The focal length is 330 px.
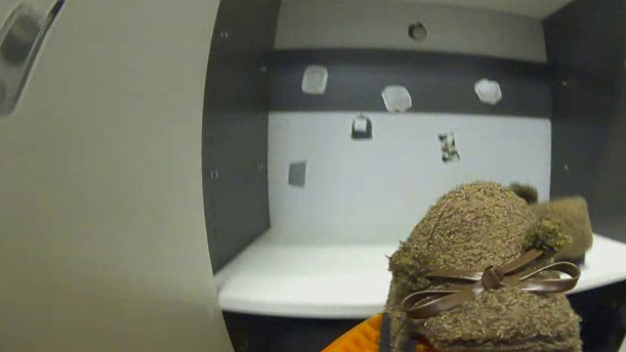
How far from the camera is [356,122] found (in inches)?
19.32

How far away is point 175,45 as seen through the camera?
0.200m

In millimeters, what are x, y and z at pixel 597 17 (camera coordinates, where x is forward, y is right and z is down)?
(280, 386, -267)

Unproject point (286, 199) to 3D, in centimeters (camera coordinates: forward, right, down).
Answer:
(51.5, -4.3, 4.1)

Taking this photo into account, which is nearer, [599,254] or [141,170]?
[141,170]

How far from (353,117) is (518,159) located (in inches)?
11.56

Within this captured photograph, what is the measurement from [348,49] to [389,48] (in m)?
0.065

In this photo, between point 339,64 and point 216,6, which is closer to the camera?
point 216,6

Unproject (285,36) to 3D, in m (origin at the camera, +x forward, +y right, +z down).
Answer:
(0.488, -0.057, -0.253)

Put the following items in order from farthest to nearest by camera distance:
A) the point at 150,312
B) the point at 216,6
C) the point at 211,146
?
1. the point at 211,146
2. the point at 216,6
3. the point at 150,312

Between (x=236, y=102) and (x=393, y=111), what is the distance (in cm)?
24.4

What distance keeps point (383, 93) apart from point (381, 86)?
13 mm

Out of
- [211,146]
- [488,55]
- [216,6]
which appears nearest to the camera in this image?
[216,6]

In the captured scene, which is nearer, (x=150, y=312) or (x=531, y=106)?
(x=150, y=312)

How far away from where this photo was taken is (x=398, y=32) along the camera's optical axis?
46.9 cm

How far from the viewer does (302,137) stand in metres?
0.501

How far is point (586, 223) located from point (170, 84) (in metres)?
0.386

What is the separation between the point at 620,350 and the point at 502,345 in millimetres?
363

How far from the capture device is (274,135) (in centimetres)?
50.5

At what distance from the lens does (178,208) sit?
0.228 metres

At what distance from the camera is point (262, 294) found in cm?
27.3

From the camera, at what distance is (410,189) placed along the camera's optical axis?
495mm

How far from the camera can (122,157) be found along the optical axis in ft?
0.535
